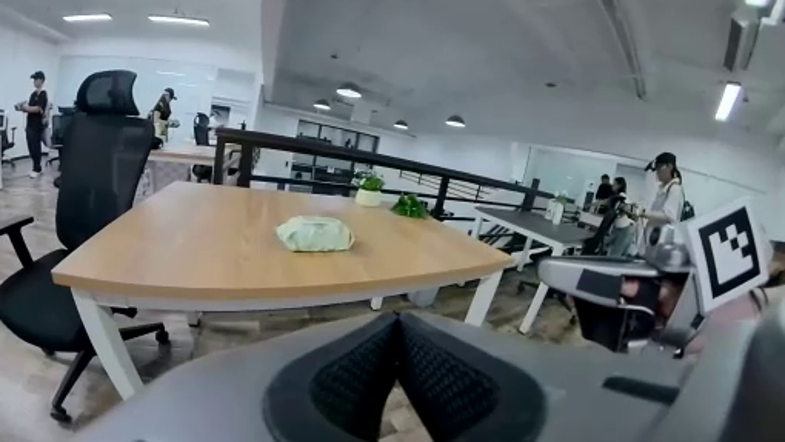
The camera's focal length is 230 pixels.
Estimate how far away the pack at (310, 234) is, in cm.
56.4
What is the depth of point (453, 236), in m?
0.917
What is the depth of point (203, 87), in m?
3.932
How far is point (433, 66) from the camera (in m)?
4.848
